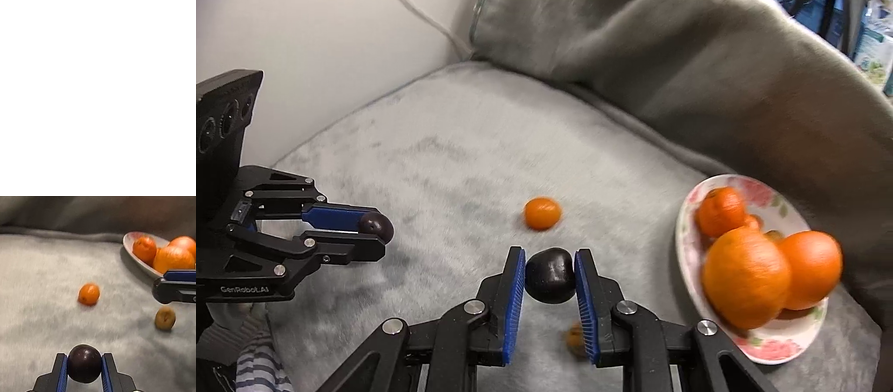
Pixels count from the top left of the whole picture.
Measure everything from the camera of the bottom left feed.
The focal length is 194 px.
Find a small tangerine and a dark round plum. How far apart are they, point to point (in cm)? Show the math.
Small tangerine: at (89, 294), depth: about 22.0 cm
Dark round plum: at (84, 364), depth: about 10.9 cm
Difference across the image: about 4.8 cm
Depth difference = 22.0 - 10.9 = 11.1 cm
Total distance = sqrt(difference across the image^2 + depth difference^2) = sqrt(4.8^2 + 11.1^2) = 12.1 cm
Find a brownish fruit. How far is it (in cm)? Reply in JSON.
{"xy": [164, 319], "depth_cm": 21.7}
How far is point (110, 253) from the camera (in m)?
0.34
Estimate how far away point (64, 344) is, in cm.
18.1
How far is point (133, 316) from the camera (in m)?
0.23
